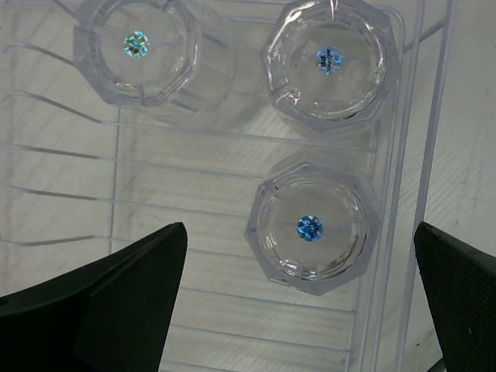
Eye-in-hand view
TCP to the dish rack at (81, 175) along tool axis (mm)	123
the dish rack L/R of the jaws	left
